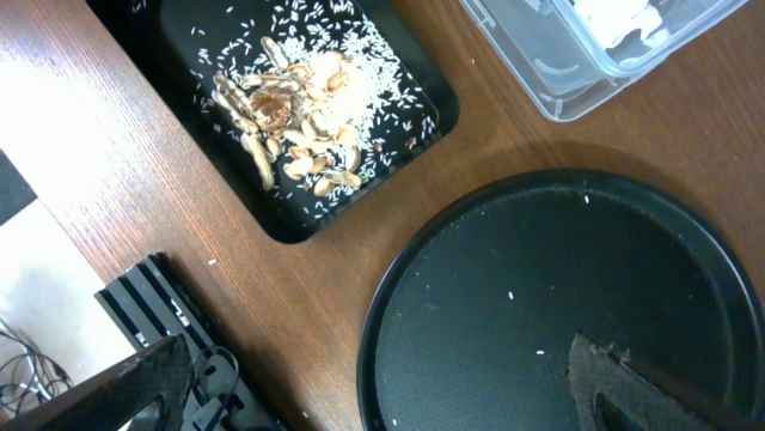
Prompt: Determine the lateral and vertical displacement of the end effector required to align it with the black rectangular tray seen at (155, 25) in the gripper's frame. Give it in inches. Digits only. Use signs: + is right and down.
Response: [-7.9, -2.9]

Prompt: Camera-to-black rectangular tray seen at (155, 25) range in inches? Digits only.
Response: 13.4

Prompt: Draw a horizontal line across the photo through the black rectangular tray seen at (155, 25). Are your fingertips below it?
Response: yes

